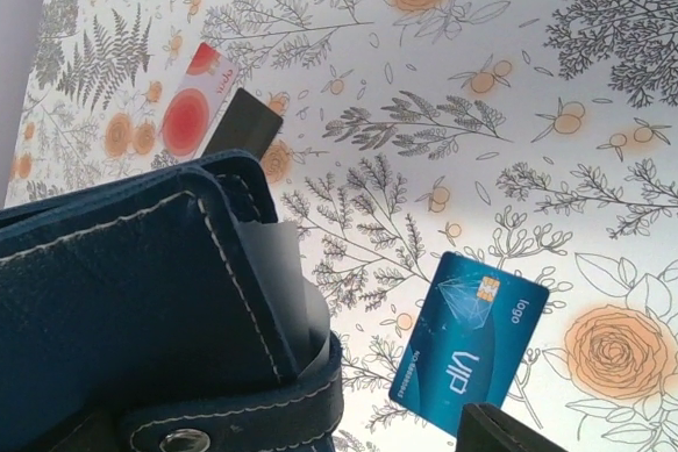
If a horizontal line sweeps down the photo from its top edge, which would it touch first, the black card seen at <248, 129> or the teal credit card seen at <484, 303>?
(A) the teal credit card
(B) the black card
B
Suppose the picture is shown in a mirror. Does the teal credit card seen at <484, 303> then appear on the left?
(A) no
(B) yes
B
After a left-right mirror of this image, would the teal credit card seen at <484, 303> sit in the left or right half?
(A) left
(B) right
A
